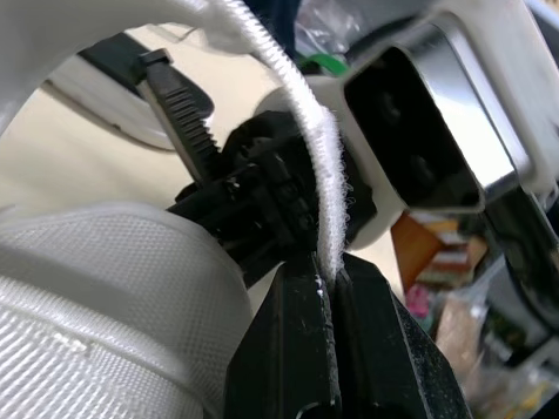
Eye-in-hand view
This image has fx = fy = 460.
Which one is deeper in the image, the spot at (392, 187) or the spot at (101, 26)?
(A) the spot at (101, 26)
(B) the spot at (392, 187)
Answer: (B)
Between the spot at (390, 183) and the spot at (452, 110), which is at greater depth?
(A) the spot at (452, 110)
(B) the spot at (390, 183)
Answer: (B)
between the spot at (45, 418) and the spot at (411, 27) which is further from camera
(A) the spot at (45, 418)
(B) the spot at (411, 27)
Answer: (B)
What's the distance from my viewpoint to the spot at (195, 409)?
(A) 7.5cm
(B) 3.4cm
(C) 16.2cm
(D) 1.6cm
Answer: (A)
